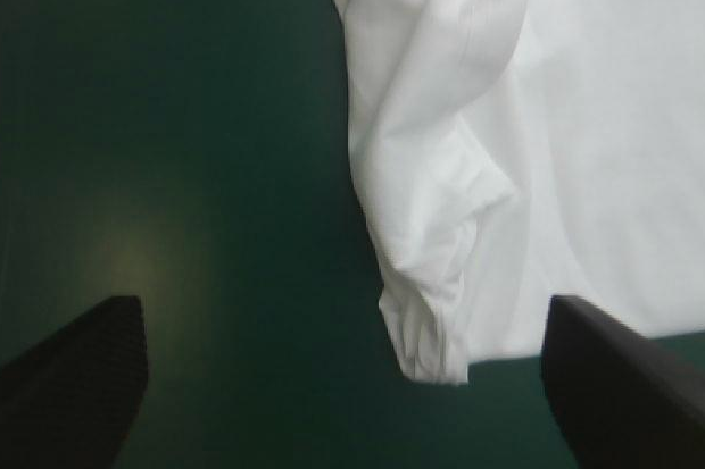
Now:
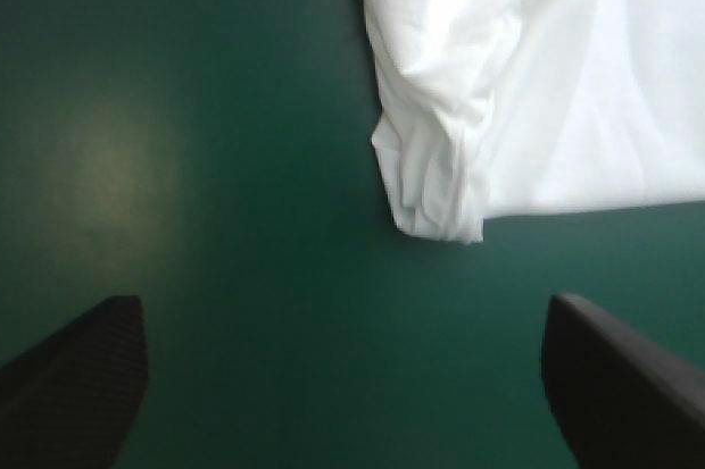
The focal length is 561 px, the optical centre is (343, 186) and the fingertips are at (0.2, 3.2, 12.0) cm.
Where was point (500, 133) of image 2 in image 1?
[470, 305]
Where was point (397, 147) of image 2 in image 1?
[398, 310]
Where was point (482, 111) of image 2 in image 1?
[454, 291]
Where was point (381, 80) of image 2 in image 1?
[381, 266]
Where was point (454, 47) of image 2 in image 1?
[429, 248]
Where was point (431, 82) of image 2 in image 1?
[415, 274]
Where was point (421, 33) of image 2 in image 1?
[405, 240]
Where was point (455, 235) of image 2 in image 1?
[445, 381]
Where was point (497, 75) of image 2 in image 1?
[462, 266]
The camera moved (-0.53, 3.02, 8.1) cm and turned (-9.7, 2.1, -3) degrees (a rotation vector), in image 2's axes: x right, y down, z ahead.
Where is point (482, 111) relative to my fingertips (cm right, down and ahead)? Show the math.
Match in image 1: (454, 291)
Lens distortion: small
Corrected for the turn = (454, 291) rotated by (9.7, -2.1, 3) degrees = (428, 199)
Parallax in y = 199 - 111 = 88 px
Pixels from centre = 199 - 186 = 13 px
Depth = (focal length * move down - pixels from centre * move ahead) / parallax = (561 * 3.02 - 13 * 8.1) / 88 = (1694.22 - 105.3) / 88 = 1588.92 / 88 = 18.1 cm
Right of the camera = (x - centre x) * depth / focal length = (482 - 343) * 18.1 / 561 = 4.5 cm
Down from the camera = (y - centre y) * depth / focal length = (111 - 186) * 18.1 / 561 = -2.4 cm
From the fingertips = (right, down, depth) - fingertips = (4.5, -2.4, 18.1) - (0.2, 3.2, 12.0) = (4.3, -5.6, 6.1) cm
Between the fingers? no
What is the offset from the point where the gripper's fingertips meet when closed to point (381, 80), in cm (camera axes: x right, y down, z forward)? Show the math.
Match in image 1: (381, 266)
Lens distortion: small
Corrected for the turn = (381, 266) rotated by (9.7, -2.1, 3) degrees = (358, 172)
Parallax in y = 172 - 80 = 92 px
Pixels from centre = 172 - 186 = -14 px
Depth = (focal length * move down - pixels from centre * move ahead) / parallax = (561 * 3.02 - (-14) * 8.1) / 92 = (1694.22 - (-113.4)) / 92 = 1807.62 / 92 = 19.6 cm
Right of the camera = (x - centre x) * depth / focal length = (381 - 343) * 19.6 / 561 = 1.3 cm
Down from the camera = (y - centre y) * depth / focal length = (80 - 186) * 19.6 / 561 = -3.7 cm
From the fingertips = (right, down, depth) - fingertips = (1.3, -3.7, 19.6) - (0.2, 3.2, 12.0) = (1.1, -6.9, 7.6) cm
Between the fingers? no
